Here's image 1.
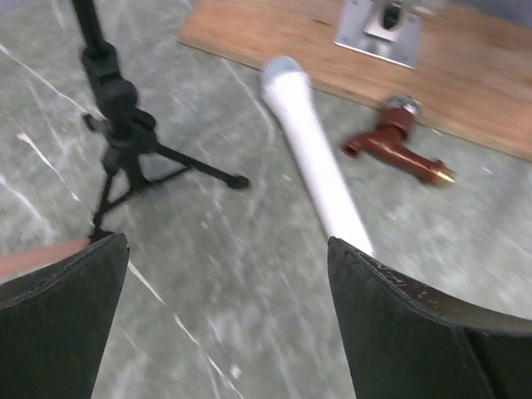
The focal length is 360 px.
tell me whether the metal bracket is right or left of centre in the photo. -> right
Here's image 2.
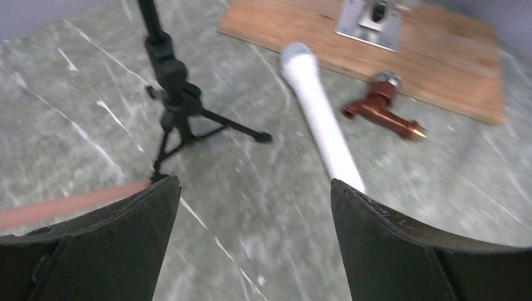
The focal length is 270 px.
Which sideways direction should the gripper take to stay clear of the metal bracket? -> left
